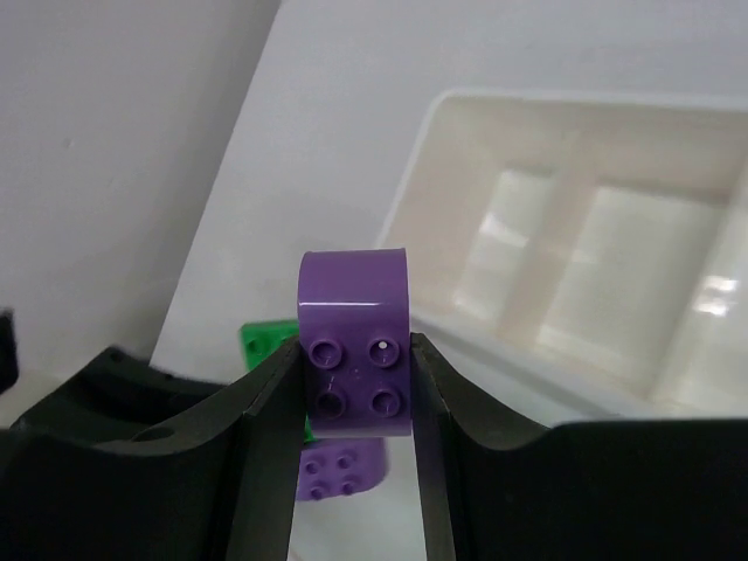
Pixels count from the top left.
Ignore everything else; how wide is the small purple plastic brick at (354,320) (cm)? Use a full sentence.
The breadth of the small purple plastic brick at (354,320) is about 3.1 cm.

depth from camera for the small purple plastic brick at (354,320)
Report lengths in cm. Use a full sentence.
Relative to the camera, the small purple plastic brick at (354,320) sits at a depth of 13.1 cm.

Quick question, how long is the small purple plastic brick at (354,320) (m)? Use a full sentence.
The span of the small purple plastic brick at (354,320) along its longest direction is 0.055 m.

